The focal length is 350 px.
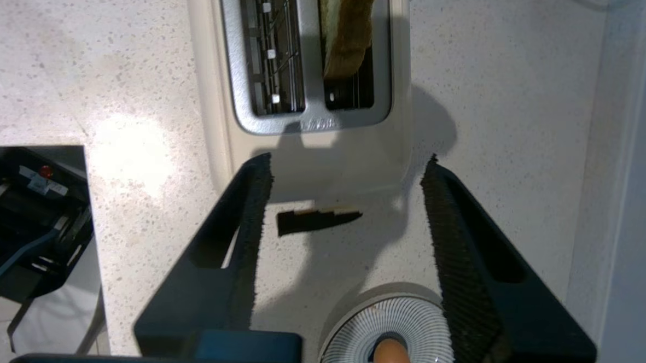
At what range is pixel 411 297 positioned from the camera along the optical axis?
0.406 meters

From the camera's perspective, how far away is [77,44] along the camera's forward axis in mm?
300

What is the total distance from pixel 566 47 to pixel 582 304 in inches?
13.63

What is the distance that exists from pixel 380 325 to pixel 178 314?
388 millimetres

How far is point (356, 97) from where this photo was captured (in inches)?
8.34

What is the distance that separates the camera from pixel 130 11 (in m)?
0.306

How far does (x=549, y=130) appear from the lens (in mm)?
449

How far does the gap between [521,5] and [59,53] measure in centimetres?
47.2

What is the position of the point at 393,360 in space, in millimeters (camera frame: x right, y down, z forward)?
(81, 205, 401)

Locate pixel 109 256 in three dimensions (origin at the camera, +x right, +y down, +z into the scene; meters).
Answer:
(-0.209, 0.074, 0.338)

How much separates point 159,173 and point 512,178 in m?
0.412

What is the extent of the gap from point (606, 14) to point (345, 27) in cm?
46.7

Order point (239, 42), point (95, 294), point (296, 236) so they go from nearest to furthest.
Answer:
point (239, 42), point (296, 236), point (95, 294)

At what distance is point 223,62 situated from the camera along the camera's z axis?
18.3 centimetres

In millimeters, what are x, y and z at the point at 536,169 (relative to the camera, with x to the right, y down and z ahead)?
(273, -15, 456)

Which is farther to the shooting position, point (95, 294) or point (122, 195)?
point (95, 294)

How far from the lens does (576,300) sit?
0.501m

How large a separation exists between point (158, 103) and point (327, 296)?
273 millimetres

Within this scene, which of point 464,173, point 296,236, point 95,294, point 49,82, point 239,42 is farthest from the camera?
point 95,294

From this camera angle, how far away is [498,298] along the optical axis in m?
0.082

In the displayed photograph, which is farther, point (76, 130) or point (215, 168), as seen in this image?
point (76, 130)

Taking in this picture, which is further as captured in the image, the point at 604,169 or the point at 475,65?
the point at 604,169

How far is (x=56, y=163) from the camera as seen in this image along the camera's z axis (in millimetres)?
832
